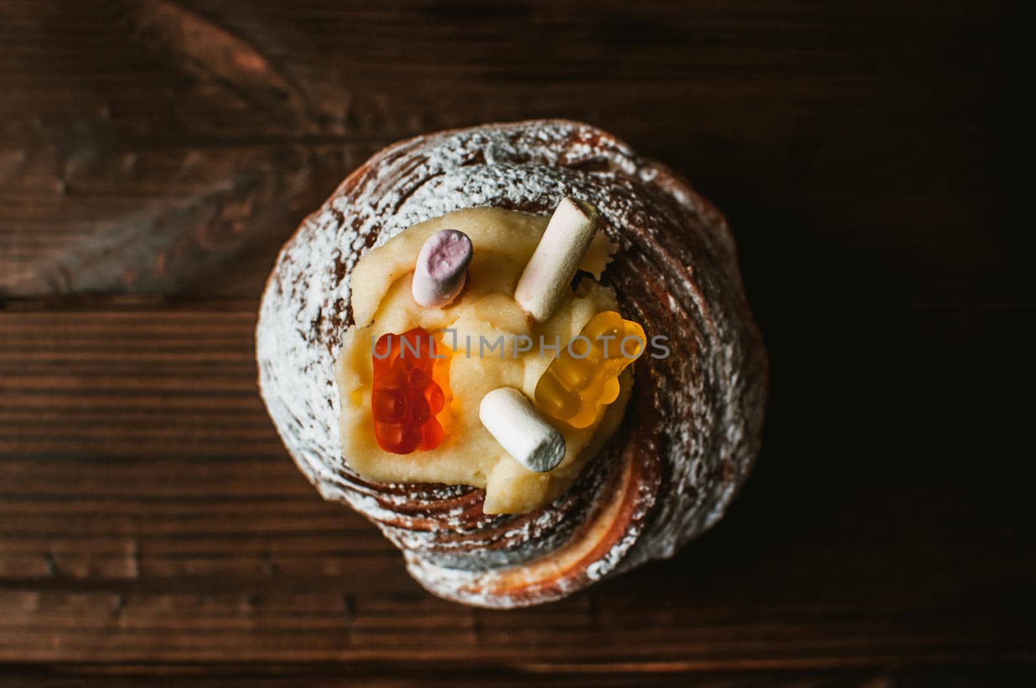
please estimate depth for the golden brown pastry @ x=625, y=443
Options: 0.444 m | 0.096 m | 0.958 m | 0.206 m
0.206 m
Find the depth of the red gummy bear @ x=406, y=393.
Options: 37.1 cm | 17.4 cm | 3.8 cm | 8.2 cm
17.4 cm
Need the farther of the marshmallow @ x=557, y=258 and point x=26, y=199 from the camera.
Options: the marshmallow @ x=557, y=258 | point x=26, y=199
point x=26, y=199
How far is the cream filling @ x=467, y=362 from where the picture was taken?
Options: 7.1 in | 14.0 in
7.1 in
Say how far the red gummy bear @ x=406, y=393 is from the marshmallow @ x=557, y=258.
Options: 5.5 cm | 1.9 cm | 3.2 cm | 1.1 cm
3.2 cm
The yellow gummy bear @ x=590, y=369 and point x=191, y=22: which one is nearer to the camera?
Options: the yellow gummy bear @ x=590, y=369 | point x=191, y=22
the yellow gummy bear @ x=590, y=369
